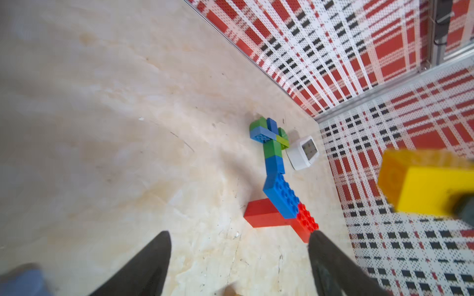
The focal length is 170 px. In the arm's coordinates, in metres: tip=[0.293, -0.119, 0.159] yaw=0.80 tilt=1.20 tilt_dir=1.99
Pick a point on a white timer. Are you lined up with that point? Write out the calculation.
White timer: at (303, 152)
Going straight down, the gripper lands at: (147, 250)
Gap right in the image ≈ 0.343 m
Gap up in the image ≈ 0.237 m
Image right, in the arm's axes = (cos(yaw), sin(yaw)) = (cos(0.80), sin(0.80)) = (0.697, 0.717)
Image up, in the arm's axes = (-sin(yaw), cos(yaw)) = (-0.717, 0.697)
Move = gap right × image right + gap up × image up = 0.343 × (0.697, 0.717) + 0.237 × (-0.717, 0.697) = (0.069, 0.411) m
New position = tip + move = (0.293, -0.119) + (0.069, 0.411) = (0.362, 0.292) m
Distance to move = √(0.069² + 0.411²) = 0.417 m
Lined up (within 0.02 m)? 0.417 ≥ 0.02, so no
